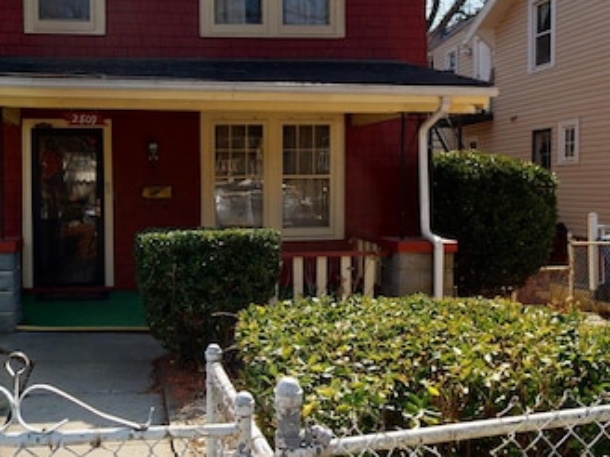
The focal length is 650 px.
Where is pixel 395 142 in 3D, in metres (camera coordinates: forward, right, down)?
(9.63, 1.26, -1.25)

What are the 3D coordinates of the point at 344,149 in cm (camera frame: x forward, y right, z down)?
(937, 54, -112)

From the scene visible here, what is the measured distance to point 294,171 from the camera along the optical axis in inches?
363

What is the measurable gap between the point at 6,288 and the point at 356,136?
5186mm

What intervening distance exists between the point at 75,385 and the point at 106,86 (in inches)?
124

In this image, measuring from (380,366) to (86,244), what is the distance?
6.89m

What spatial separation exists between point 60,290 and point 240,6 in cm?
465

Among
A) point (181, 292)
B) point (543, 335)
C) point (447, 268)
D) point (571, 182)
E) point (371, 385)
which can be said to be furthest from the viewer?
point (571, 182)

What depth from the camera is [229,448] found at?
2.18 metres

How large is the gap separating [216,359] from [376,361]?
58 cm

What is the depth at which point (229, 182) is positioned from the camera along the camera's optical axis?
898 centimetres

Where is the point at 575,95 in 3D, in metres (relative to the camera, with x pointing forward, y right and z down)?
(14.87, 5.67, -2.85)

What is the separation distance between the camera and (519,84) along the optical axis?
55.1 ft

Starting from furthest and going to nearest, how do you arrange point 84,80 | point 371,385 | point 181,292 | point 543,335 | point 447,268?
1. point 447,268
2. point 84,80
3. point 181,292
4. point 543,335
5. point 371,385

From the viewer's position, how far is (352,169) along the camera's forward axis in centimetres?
945

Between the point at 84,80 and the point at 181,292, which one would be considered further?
the point at 84,80

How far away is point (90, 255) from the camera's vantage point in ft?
28.0

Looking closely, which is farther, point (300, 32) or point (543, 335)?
point (300, 32)

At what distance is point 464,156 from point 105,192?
4849mm

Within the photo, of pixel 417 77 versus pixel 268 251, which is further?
pixel 417 77

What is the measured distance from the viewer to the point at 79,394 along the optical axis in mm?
4985

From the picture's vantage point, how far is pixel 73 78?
6514 mm

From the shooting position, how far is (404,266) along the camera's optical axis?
799cm
